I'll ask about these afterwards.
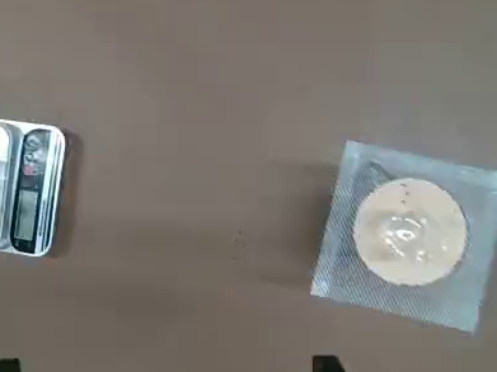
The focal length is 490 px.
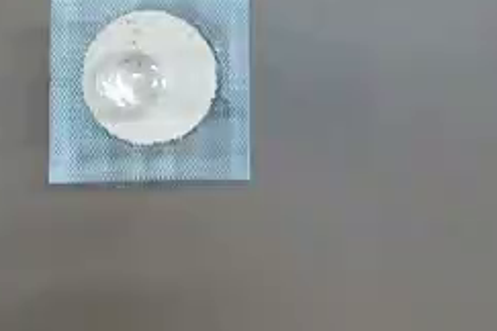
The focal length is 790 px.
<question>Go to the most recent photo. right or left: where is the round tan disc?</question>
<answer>left</answer>
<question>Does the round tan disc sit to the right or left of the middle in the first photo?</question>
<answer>right</answer>
